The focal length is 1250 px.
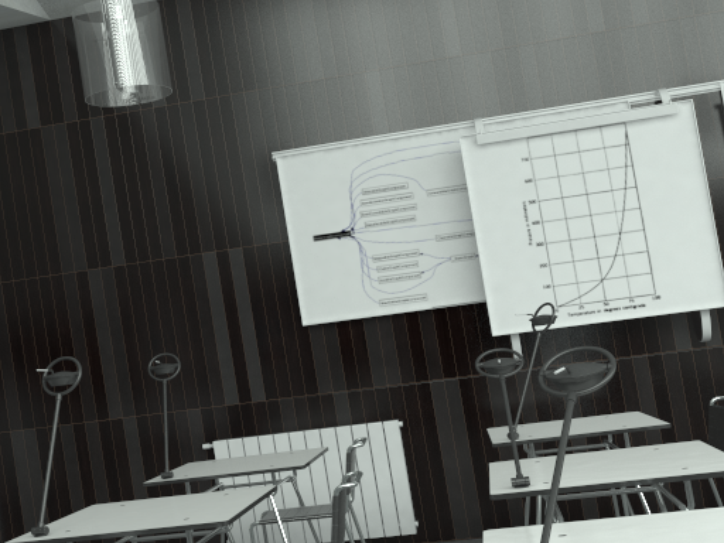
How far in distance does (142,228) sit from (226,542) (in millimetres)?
1852

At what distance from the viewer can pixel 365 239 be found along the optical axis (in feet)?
22.9

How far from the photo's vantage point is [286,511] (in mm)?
5721

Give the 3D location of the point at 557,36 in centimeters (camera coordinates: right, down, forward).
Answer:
(105, -128, 702)

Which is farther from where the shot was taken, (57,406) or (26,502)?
(26,502)

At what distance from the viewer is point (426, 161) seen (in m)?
6.99

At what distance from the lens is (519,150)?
6757mm

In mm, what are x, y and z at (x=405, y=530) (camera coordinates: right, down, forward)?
(232, 1414, 6852)

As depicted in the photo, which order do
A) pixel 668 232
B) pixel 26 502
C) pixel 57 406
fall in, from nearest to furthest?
pixel 57 406 → pixel 668 232 → pixel 26 502

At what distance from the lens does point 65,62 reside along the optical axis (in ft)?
23.9

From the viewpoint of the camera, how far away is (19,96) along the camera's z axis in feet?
23.9

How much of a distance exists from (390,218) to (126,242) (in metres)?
1.53

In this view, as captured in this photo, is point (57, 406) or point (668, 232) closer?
point (57, 406)

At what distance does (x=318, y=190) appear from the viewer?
7028 mm

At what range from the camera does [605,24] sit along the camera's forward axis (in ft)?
23.0

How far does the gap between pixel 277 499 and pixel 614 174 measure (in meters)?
2.51

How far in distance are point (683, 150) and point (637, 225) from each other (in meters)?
0.45

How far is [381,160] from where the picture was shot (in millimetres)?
7012

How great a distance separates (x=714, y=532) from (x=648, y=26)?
4888mm

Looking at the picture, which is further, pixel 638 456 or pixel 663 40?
pixel 663 40

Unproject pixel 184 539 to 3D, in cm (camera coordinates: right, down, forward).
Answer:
(-101, 153, 705)

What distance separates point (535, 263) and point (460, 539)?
1560 millimetres

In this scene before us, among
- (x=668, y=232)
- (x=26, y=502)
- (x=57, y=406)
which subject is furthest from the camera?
(x=26, y=502)
